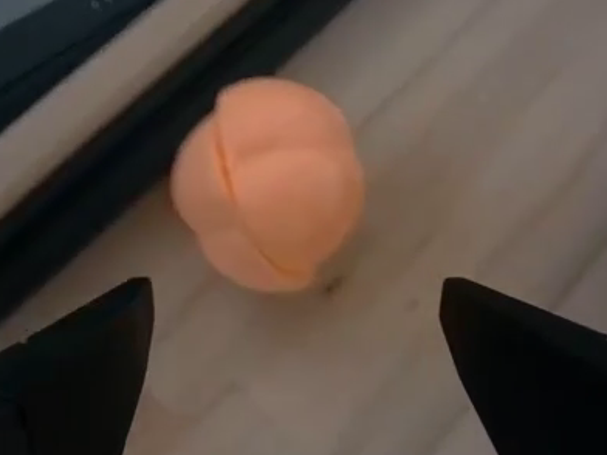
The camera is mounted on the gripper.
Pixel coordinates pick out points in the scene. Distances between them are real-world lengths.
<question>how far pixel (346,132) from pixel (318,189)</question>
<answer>1.9 centimetres</answer>
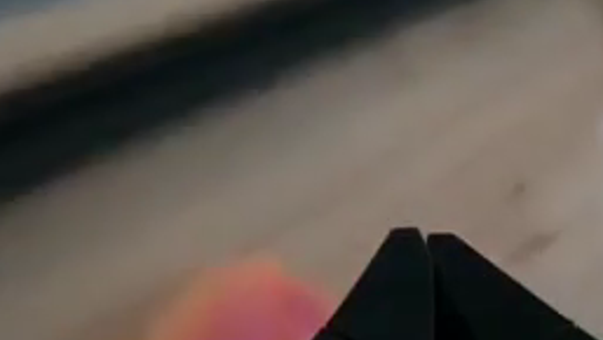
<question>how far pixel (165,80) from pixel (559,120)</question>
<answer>15.7 centimetres</answer>
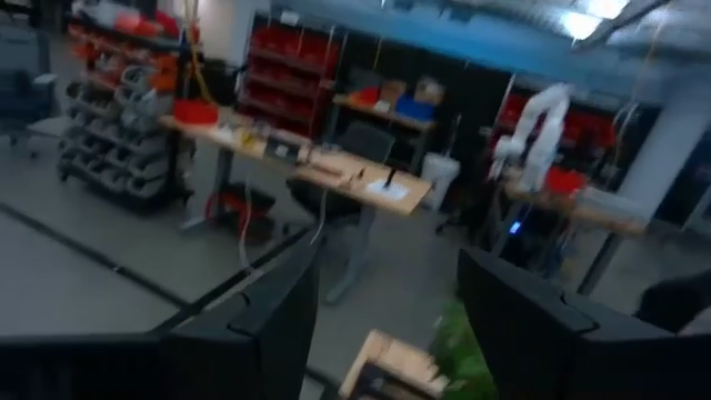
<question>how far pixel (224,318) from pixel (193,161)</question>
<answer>365.7 centimetres</answer>
